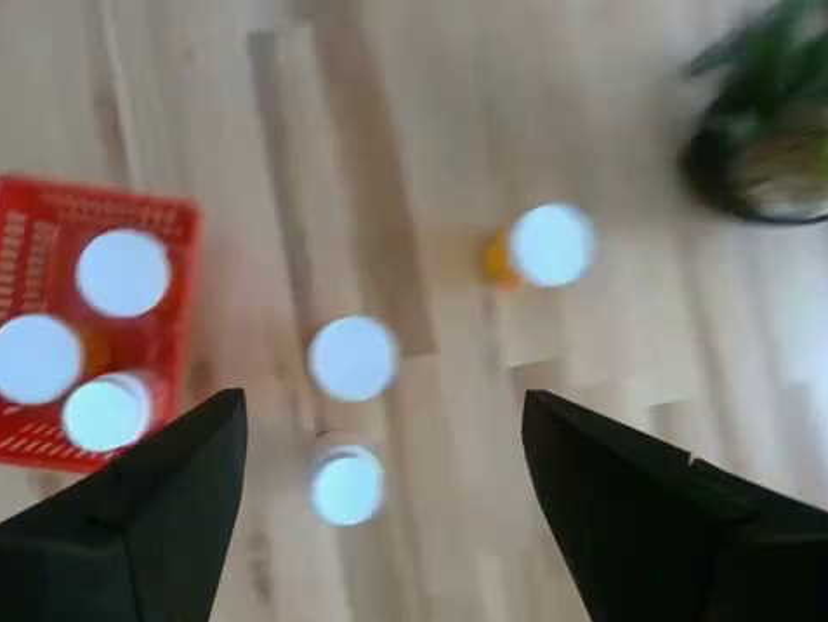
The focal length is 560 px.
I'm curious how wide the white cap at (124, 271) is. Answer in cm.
5 cm
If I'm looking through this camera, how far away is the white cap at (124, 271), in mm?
291 mm
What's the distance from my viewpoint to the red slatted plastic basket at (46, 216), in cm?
33 cm
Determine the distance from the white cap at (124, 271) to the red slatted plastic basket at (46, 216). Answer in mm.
82 mm
